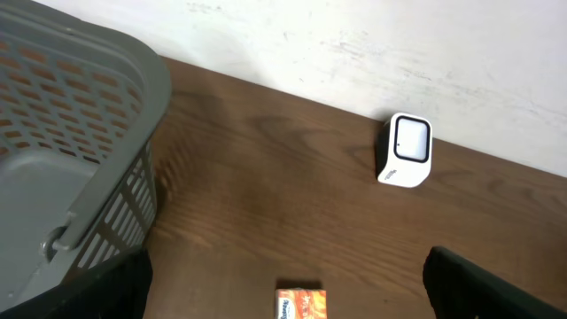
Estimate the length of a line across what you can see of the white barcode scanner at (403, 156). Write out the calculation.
Physical size ≈ 14.0 cm
Edge pixels: (402, 186), (405, 113)
Size in pixels = √((405 - 402)² + (186 - 113)²) = 73 px
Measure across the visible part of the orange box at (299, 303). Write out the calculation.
Physical size ≈ 7.1 cm
Edge pixels: (276, 303), (325, 303)
Size in pixels = 325 - 276 = 49 px
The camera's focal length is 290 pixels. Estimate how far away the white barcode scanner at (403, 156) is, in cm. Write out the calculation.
Depth = focal length · physical size / size in pixels = 290 · 14.0 / 73 = 55.6 cm
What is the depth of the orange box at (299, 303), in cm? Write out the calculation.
Depth = focal length · physical size / size in pixels = 290 · 7.1 / 49 = 42.0 cm
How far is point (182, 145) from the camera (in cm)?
52.1
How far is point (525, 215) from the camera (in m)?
0.605
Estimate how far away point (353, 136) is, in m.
0.611
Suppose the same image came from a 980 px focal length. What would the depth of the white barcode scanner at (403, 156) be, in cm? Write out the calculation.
Depth = focal length · physical size / size in pixels = 980 · 14.0 / 73 = 187.9 cm
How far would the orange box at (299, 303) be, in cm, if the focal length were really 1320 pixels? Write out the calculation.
Depth = focal length · physical size / size in pixels = 1320 · 7.1 / 49 = 191.3 cm
